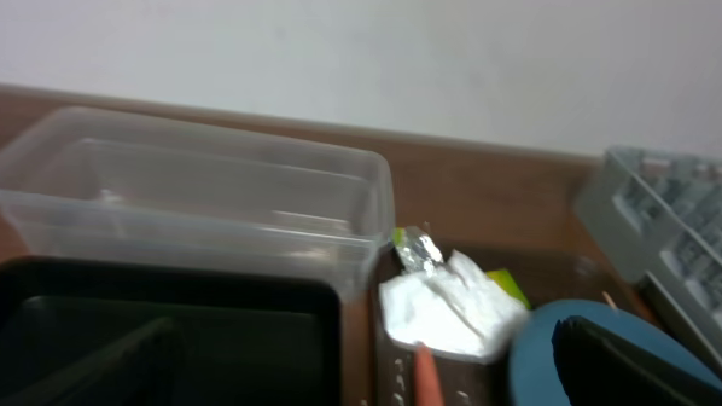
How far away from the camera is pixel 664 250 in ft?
1.407

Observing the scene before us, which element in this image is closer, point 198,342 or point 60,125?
point 198,342

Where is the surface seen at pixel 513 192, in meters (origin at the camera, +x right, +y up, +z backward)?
(0.230, 0.016, -0.583)

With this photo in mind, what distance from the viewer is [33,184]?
34.1cm

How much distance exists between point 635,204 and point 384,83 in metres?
0.378

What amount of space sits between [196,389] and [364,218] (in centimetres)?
22.0

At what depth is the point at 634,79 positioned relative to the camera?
2.031 feet

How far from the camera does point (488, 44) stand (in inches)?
22.39

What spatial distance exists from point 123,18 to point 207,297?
407 mm

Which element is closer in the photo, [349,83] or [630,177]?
[630,177]

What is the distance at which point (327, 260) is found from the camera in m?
0.359

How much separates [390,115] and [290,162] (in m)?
0.253

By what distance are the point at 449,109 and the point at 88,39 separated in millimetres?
524

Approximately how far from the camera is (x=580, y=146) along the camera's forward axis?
0.696 m

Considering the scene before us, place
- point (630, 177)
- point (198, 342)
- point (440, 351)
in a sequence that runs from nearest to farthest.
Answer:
point (198, 342)
point (440, 351)
point (630, 177)

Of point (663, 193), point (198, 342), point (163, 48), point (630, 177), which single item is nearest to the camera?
point (198, 342)

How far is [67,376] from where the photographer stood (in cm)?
6.6

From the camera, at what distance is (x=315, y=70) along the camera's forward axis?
57.6cm

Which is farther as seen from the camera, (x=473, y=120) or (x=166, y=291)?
(x=473, y=120)

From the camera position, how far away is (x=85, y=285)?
0.329 m

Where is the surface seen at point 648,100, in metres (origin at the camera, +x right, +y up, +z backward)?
(0.491, 0.174, -0.647)

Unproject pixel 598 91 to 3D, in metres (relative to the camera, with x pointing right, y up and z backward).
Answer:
(0.391, 0.184, -0.628)

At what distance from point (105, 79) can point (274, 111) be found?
9.38 inches
